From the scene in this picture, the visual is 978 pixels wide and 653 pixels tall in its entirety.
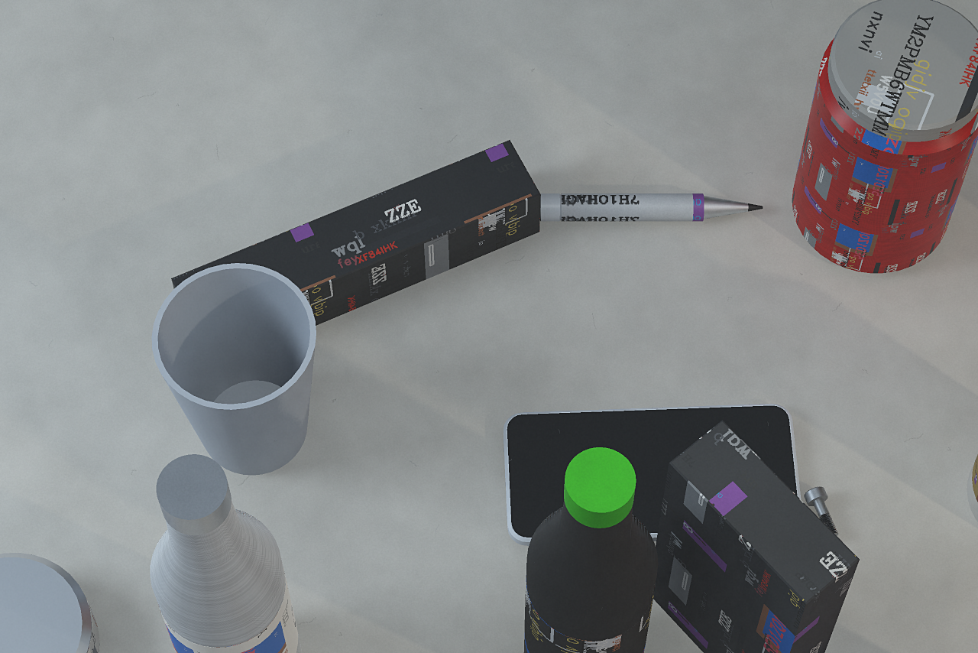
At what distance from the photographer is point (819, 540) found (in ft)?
3.38

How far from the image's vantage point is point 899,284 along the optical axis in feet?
4.20

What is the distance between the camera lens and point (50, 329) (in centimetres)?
126.9

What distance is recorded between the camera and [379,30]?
1.36m

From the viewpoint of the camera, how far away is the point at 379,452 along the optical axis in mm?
1234

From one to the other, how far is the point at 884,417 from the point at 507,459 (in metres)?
0.20

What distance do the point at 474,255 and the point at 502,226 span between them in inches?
1.02

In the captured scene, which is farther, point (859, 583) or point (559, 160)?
point (559, 160)

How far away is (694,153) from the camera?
4.328 feet

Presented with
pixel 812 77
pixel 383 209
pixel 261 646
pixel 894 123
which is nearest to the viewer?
pixel 261 646

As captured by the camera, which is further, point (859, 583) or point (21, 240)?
point (21, 240)

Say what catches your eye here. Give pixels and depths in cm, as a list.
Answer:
- box [402,233]: 124.7 cm
- bolt [818,502]: 121.1 cm

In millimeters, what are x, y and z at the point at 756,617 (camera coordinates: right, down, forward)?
(125, 136, 1082)

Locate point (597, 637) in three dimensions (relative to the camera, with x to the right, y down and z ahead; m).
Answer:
(0.049, 0.142, 1.061)

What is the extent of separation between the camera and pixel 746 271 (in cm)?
128.4

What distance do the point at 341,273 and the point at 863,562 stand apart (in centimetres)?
31.4

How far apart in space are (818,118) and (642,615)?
0.955ft

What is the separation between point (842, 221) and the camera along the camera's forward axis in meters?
1.24
